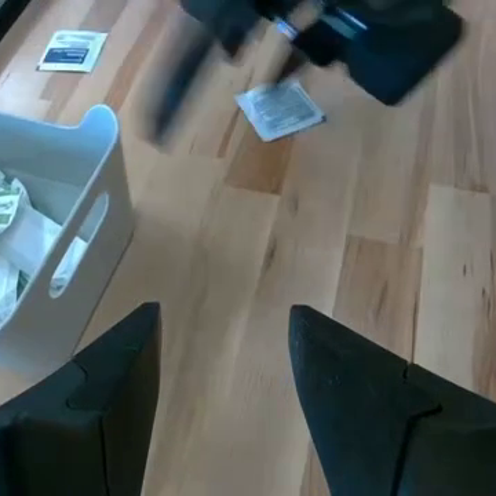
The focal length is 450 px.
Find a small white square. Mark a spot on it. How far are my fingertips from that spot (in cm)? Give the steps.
Where the fingertips would meet: at (233, 330), depth: about 11.0 cm
Small white square: at (279, 108), depth: about 32.5 cm
Forward = object depth - fingertip depth = 32.5 - 11.0 = 21.5 cm
Right of the fingertips: about 5.3 cm
Down from the fingertips: about -12.4 cm
Distance = sqrt(forward^2 + right^2 + down^2) = sqrt(21.5^2 + 5.3^2 + (-12.4)^2) = 25.4 cm
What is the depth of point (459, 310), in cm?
24.0
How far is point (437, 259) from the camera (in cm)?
25.5
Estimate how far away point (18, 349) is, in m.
0.196
